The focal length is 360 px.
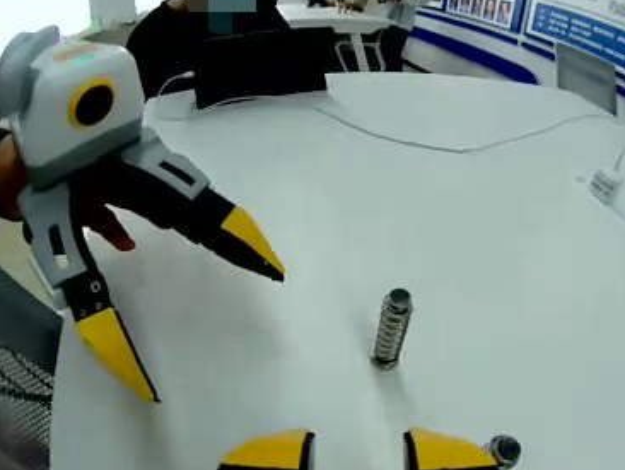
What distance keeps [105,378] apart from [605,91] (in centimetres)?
185.7

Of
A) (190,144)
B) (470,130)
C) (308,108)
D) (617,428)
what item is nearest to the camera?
(617,428)

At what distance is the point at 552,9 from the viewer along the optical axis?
1.786 meters

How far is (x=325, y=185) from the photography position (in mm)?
358

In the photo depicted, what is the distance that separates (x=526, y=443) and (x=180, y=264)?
272 mm

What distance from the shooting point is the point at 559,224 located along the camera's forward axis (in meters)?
0.310

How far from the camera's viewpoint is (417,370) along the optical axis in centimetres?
19.8

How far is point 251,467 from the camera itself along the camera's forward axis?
75 mm

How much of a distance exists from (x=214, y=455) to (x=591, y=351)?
26.0 cm

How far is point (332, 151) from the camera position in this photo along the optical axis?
16.46 inches

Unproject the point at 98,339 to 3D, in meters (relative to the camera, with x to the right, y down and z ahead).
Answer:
(-0.102, 0.045, 0.142)

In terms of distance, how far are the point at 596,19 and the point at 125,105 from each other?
2634 millimetres

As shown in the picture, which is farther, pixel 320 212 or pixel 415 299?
pixel 320 212

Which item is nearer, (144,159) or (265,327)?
(144,159)

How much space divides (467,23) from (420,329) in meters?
3.536

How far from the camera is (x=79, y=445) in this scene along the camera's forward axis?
0.155 meters

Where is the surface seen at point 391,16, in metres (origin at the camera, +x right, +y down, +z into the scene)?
(0.493, -1.530, 2.130)

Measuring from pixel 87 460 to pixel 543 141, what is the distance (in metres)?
0.674

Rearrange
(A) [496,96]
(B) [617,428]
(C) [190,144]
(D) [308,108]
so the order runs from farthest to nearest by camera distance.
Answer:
(A) [496,96] → (D) [308,108] → (C) [190,144] → (B) [617,428]

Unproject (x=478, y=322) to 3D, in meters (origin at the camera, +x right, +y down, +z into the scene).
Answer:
(0.113, 0.059, 0.223)

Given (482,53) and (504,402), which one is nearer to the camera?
(504,402)

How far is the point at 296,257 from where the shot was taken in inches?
10.89

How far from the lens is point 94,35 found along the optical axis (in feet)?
10.437
